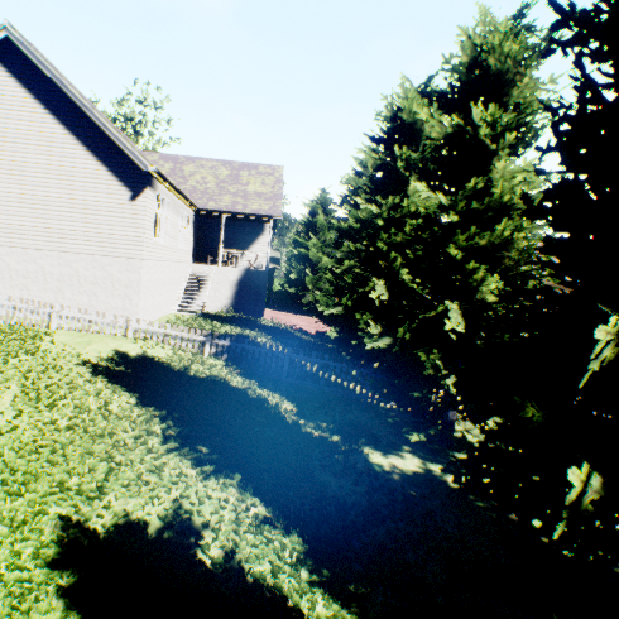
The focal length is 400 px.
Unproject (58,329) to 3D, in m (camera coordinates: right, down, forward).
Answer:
(-8.49, 0.65, 12.98)

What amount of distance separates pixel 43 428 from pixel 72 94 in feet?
41.6

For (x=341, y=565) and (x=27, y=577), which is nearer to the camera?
(x=27, y=577)

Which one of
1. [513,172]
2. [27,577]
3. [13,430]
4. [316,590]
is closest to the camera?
[27,577]

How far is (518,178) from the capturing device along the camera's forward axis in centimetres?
900

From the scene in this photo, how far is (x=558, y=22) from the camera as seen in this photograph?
16.1ft

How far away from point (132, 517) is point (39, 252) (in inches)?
518

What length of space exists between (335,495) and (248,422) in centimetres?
244

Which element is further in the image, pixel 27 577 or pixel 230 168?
pixel 230 168

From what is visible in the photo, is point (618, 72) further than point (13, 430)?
No

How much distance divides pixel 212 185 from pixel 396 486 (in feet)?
76.1

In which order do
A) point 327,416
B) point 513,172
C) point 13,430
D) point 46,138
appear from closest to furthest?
point 13,430 → point 513,172 → point 327,416 → point 46,138

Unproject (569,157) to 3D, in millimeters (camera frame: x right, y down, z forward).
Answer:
(3168, -1884, 5222)

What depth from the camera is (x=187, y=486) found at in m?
5.99

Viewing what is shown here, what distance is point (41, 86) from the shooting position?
1383 cm

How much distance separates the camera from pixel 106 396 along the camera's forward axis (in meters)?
8.21

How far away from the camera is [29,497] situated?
15.8 ft

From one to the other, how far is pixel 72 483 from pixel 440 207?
893cm

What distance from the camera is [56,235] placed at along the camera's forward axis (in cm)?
1441

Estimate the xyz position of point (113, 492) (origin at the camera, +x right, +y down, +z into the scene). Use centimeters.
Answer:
(-274, 253, 546)

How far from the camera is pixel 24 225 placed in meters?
14.2

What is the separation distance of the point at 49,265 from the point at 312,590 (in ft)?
48.1

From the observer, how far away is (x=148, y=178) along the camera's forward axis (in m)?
14.6
